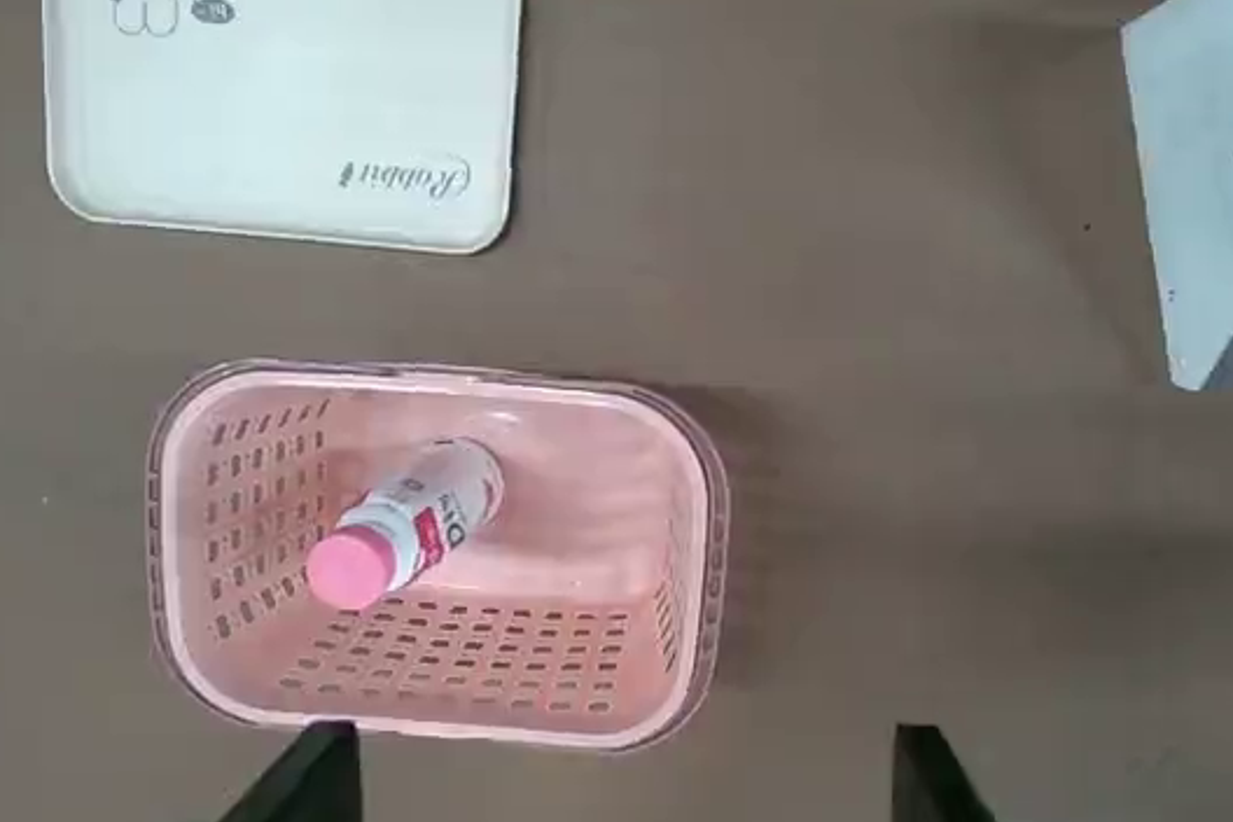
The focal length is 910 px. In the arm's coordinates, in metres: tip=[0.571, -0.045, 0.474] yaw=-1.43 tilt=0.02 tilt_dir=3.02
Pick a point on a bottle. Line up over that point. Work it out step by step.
Bottle: pixel (426, 512)
Where the gripper would land: (679, 453)
Offset right in the picture ≈ -0.137 m
Offset up in the picture ≈ -0.036 m
Picture right, in the arm's axes = (cos(yaw), sin(yaw)) = (cos(-1.43), sin(-1.43)) = (0.140, -0.990)
Picture up, in the arm's axes = (-sin(yaw), cos(yaw)) = (0.990, 0.140)
Move = offset right * picture right + offset up * picture up = -0.137 * (0.140, -0.990) + (-0.036) * (0.990, 0.140) = (-0.055, 0.131) m
Goal = tip + move = (0.571, -0.045) + (-0.055, 0.131) = (0.516, 0.086) m
Distance to move = sqrt((-0.055)^2 + 0.131^2) = 0.142 m
Lined up before moving (within 0.02 m)? 0.142 >= 0.02, so no
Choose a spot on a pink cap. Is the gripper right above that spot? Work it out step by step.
Pink cap: pixel (353, 563)
Where the gripper would land: (679, 453)
Offset right in the picture ≈ -0.155 m
Offset up in the picture ≈ -0.048 m
Picture right, in the arm's axes = (cos(yaw), sin(yaw)) = (cos(-1.43), sin(-1.43)) = (0.140, -0.990)
Picture up, in the arm's axes = (-sin(yaw), cos(yaw)) = (0.990, 0.140)
Move = offset right * picture right + offset up * picture up = -0.155 * (0.140, -0.990) + (-0.048) * (0.990, 0.140) = (-0.069, 0.147) m
Goal = tip + move = (0.571, -0.045) + (-0.069, 0.147) = (0.502, 0.102) m
Distance to move = sqrt((-0.069)^2 + 0.147^2) = 0.162 m
Lined up (within 0.02 m)? 0.162 >= 0.02, so no
